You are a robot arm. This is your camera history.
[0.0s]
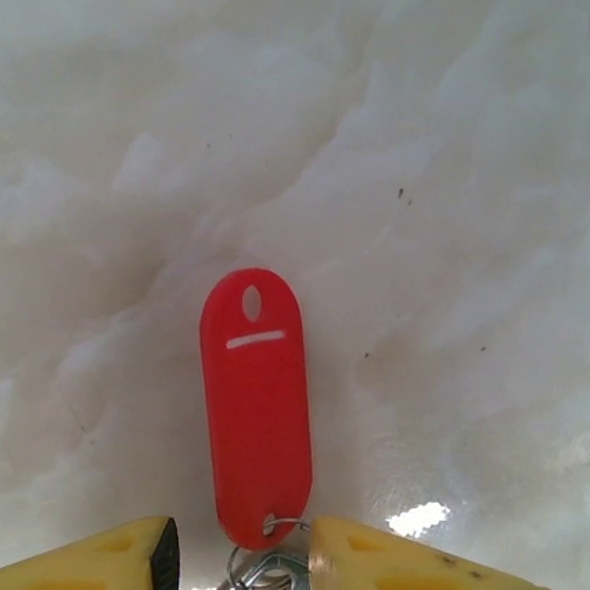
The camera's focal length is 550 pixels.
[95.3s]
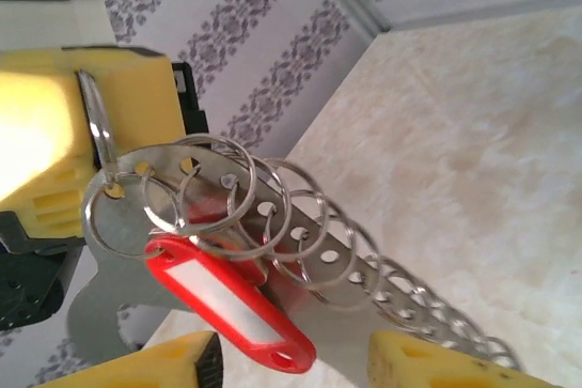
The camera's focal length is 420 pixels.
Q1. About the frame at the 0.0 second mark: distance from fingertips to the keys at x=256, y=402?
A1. 24 millimeters

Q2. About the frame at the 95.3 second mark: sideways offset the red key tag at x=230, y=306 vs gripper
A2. 14 millimeters left

